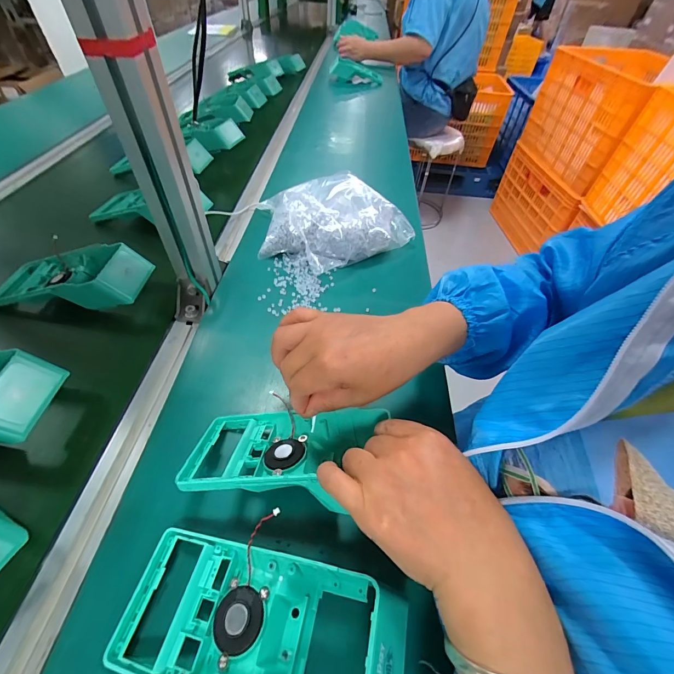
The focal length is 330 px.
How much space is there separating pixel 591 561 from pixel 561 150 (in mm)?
1881

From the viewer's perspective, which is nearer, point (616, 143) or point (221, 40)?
point (616, 143)

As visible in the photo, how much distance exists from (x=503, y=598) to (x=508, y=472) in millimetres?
76

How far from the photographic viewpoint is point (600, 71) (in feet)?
4.286

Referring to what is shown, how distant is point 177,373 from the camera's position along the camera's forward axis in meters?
0.365

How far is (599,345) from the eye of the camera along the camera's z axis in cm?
18.3

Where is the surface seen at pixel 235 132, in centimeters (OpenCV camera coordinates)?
(-22.5, -45.4, 72.9)

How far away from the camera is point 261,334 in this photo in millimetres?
409

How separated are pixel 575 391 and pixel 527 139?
77.78 inches

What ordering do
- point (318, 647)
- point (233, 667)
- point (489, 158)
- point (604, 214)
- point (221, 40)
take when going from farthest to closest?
point (489, 158) > point (221, 40) > point (604, 214) > point (318, 647) > point (233, 667)

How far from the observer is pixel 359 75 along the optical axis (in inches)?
45.35

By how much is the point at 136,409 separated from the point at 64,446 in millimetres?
65

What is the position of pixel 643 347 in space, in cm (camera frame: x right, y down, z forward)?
(15.0, 0.5, 16.0)

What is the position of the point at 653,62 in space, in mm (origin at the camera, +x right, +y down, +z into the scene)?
(1416, -1227, 1456)

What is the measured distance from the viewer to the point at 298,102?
98.9 centimetres

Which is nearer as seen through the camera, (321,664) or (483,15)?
(321,664)

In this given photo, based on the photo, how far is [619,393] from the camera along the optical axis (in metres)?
0.166

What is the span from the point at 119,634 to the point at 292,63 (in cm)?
147.9

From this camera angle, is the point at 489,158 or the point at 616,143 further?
the point at 489,158

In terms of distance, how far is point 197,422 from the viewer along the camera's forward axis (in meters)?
0.329

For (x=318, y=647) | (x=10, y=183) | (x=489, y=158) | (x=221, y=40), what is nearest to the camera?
(x=318, y=647)

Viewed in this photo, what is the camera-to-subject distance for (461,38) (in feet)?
4.228

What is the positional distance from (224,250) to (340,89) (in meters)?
0.946
